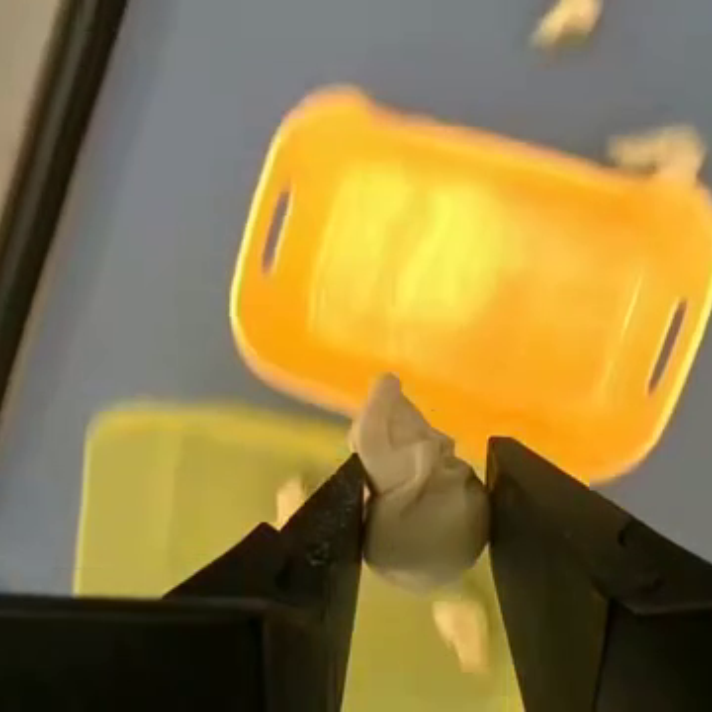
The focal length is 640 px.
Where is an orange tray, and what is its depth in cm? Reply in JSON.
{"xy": [481, 277], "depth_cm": 26.8}
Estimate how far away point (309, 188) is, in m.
0.26
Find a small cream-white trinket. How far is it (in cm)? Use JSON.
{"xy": [410, 493], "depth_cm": 9.1}
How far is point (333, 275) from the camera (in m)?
0.28
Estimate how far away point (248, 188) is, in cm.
29.4
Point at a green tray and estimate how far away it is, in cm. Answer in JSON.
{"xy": [198, 503], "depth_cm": 31.1}
